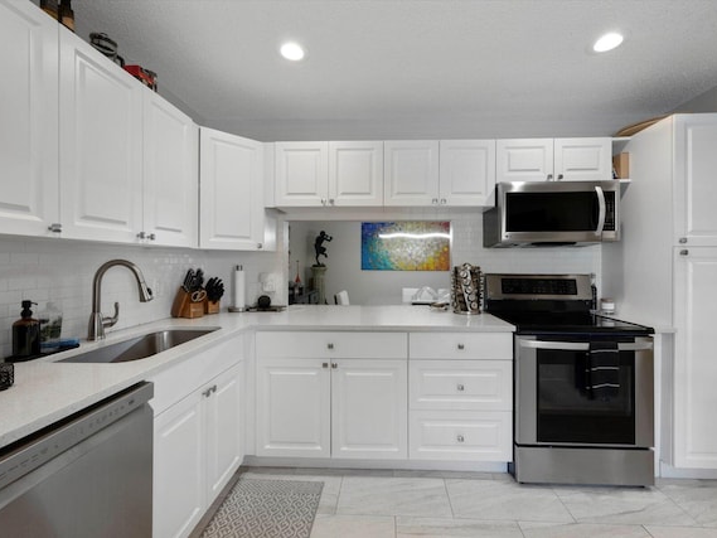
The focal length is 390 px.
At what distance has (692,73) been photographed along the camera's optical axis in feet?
7.44

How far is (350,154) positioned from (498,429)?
79.0 inches

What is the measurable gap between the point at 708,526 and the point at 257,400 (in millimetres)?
2429

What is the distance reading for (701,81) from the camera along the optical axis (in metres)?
2.36

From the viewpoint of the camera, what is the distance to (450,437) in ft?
7.59

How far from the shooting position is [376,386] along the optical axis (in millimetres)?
2342

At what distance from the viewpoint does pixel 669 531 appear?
1832 mm

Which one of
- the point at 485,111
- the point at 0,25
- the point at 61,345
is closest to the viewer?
the point at 0,25

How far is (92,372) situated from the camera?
4.28ft

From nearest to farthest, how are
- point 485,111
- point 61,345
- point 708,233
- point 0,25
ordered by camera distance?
point 0,25
point 61,345
point 708,233
point 485,111

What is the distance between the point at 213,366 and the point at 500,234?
190cm

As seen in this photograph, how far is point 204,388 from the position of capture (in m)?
1.83

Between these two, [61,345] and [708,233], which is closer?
[61,345]

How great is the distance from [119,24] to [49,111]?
84 cm

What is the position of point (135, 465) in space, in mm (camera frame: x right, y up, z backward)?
(-703, -621, -1256)

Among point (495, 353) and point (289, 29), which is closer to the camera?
point (289, 29)

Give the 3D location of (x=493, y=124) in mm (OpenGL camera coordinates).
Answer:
(1037, 1112, -2965)

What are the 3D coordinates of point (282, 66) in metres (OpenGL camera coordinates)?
(-0.43, 1.17, -2.26)

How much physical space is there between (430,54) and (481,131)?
1.05 metres

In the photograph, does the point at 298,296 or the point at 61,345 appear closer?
the point at 61,345

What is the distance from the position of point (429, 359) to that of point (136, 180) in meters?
1.79

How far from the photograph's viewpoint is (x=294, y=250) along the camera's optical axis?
10.2 feet

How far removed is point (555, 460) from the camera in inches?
86.5
